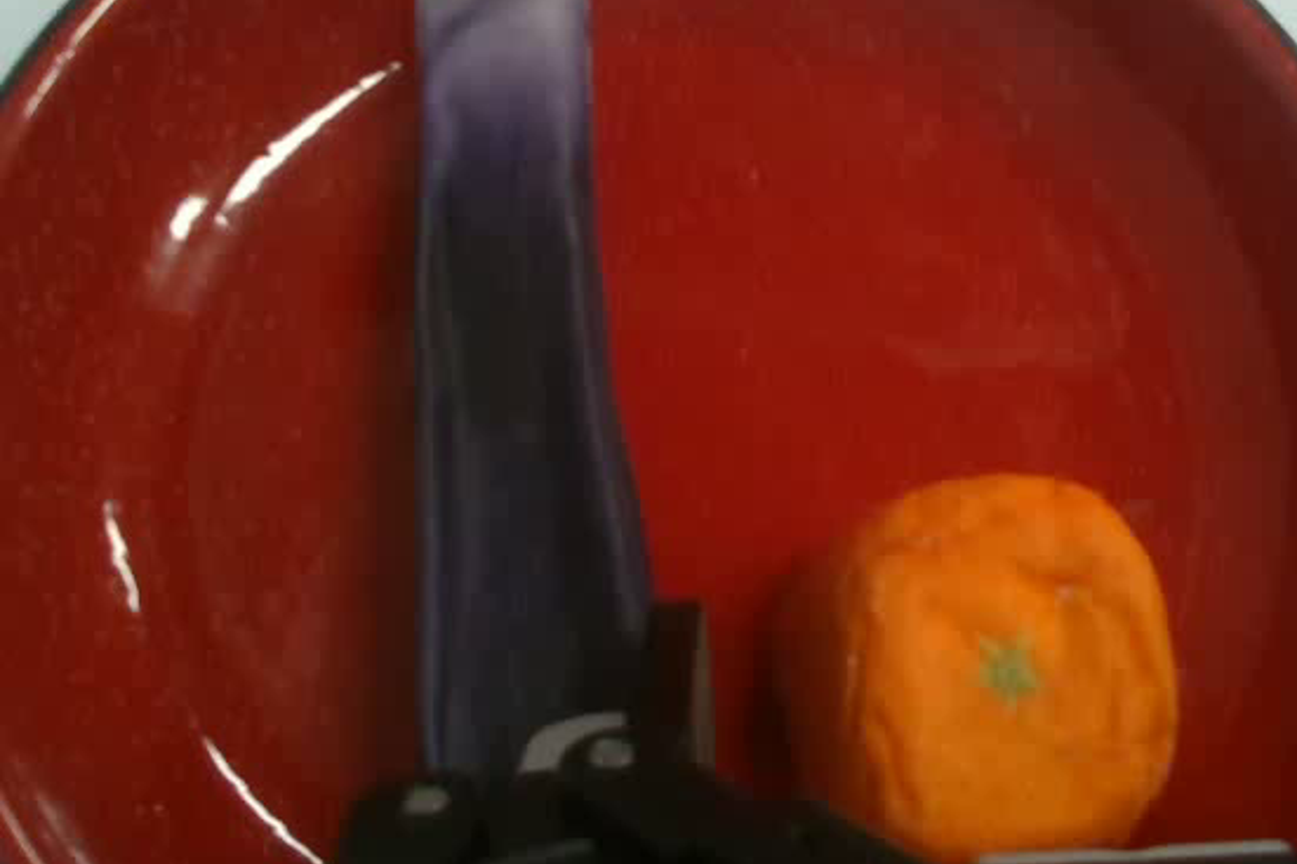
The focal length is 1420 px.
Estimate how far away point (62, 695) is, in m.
0.213
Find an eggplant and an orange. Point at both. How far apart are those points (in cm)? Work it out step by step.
Eggplant: at (530, 533), depth ~ 20.9 cm
Orange: at (975, 674), depth ~ 19.7 cm
Gap in the image plane ~ 6.6 cm
Depth gap = 20.9 - 19.7 = 1.2 cm
Distance = sqrt(gap in the image plane**2 + depth gap**2) = sqrt(6.6**2 + 1.2**2) = 6.7 cm
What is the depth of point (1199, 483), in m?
0.260
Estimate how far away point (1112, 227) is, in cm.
27.7
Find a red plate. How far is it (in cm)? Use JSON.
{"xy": [980, 187], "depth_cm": 27.9}
